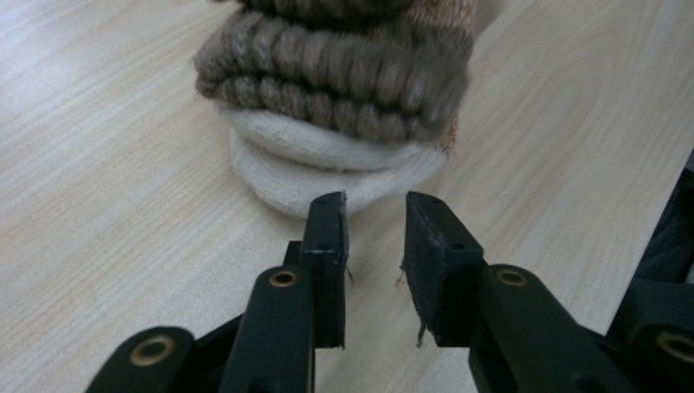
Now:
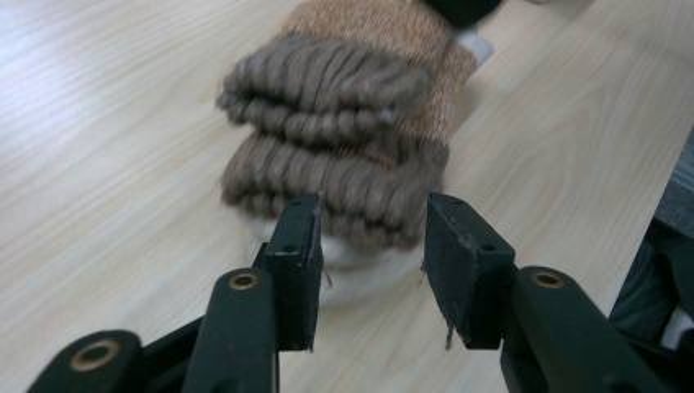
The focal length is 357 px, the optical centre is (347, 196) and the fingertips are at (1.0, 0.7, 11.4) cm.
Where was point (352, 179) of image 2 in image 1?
[360, 53]
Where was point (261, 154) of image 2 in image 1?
[244, 25]
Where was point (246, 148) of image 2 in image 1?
[227, 23]
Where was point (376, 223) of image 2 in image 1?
[391, 108]
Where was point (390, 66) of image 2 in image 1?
out of view
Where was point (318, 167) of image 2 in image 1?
[316, 42]
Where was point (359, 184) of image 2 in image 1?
[368, 59]
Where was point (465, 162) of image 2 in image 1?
[486, 72]
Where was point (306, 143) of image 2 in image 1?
[302, 13]
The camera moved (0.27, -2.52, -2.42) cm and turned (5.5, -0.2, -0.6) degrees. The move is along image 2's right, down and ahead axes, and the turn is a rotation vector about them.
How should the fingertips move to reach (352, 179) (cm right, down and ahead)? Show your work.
In image 1: (360, 53)
Lens distortion: small
Without the rotation = (360, 53) rotated by (-5.5, 0.2, 0.6) degrees = (362, 92)
Disparity in y = 92 - 179 = -87 px
Pixels from centre = 92 - 196 = -104 px
Depth = (focal length * move down - pixels from centre * move ahead) / disparity = (357 * (-2.52) - (-104) * (-2.42)) / (-87) = (-899.64 - 251.68) / (-87) = -1151.32 / (-87) = 13.2 cm
Right of the camera = (x - centre x) * depth / focal length = (352 - 347) * 13.2 / 357 = 0.2 cm
Down from the camera = (y - centre y) * depth / focal length = (179 - 196) * 13.2 / 357 = -0.6 cm
Offset = (right, down, depth) - fingertips = (0.2, -0.6, 13.2) - (1.0, 0.7, 11.4) = (-0.8, -1.3, 1.8) cm
Is that point where the fingertips would close? no
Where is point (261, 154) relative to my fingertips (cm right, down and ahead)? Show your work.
In image 1: (244, 25)
Lens distortion: small
Without the rotation = (244, 25) rotated by (-5.5, 0.2, 0.6) degrees = (251, 65)
Disparity in y = 65 - 154 = -89 px
Pixels from centre = 65 - 196 = -131 px
Depth = (focal length * move down - pixels from centre * move ahead) / disparity = (357 * (-2.52) - (-131) * (-2.42)) / (-89) = (-899.64 - 317.02) / (-89) = -1216.66 / (-89) = 13.7 cm
Right of the camera = (x - centre x) * depth / focal length = (261 - 347) * 13.7 / 357 = -3.3 cm
Down from the camera = (y - centre y) * depth / focal length = (154 - 196) * 13.7 / 357 = -1.6 cm
Offset = (right, down, depth) - fingertips = (-3.3, -1.6, 13.7) - (1.0, 0.7, 11.4) = (-4.3, -2.3, 2.3) cm
Is that point where the fingertips would close? no
